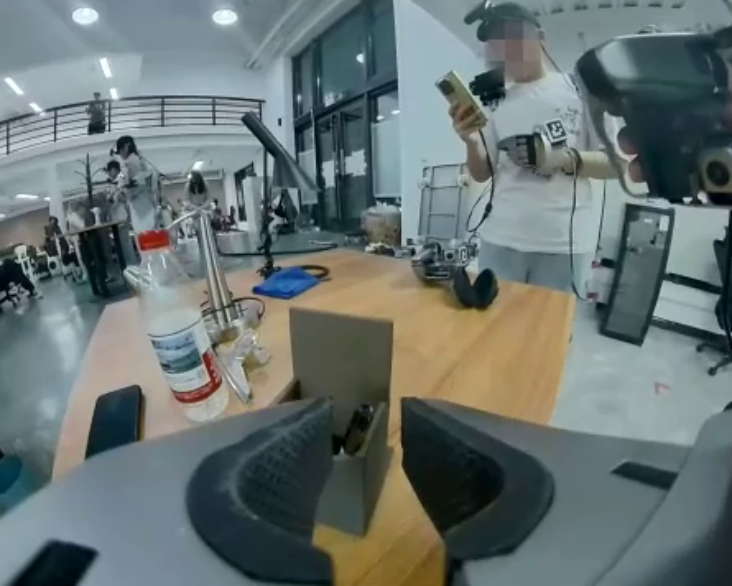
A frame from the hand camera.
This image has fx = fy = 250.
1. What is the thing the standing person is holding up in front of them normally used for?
Making calls and using apps
2. Looking from the camera, how much further away is the spot at pixel x=346, y=150 than the point at x=339, y=358 in feet?
13.2 feet.
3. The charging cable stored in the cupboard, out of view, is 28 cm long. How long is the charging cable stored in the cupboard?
28 cm
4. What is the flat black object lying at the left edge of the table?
A smartphone
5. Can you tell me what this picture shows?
A gripper's two dark jaws reach toward a small open box on a wooden table in a busy indoor workspace, with a person in a white T-shirt standing nearby.
